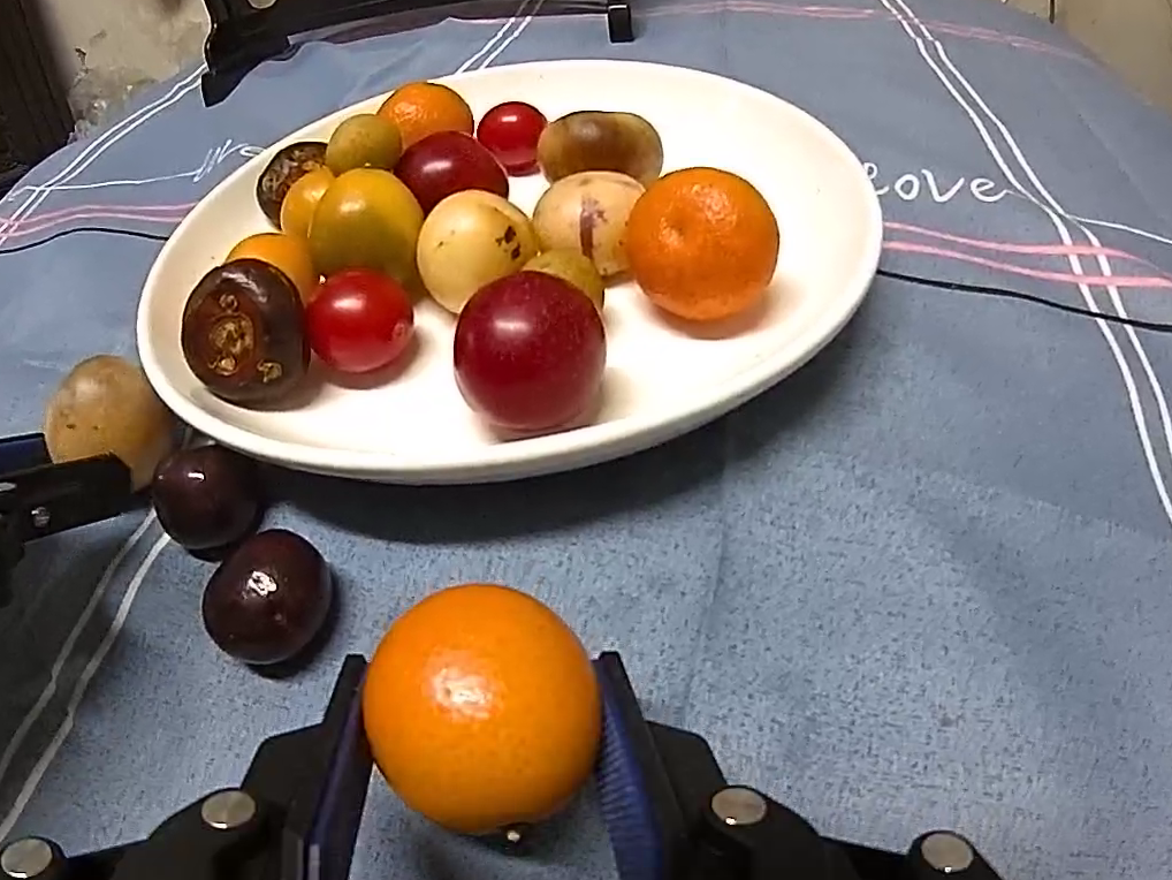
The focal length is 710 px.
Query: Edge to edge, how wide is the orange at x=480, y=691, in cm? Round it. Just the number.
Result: 4
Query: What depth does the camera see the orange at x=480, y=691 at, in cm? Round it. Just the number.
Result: 10
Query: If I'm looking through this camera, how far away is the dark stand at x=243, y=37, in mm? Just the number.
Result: 518
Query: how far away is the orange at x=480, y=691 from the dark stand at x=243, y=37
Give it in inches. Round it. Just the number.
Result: 26
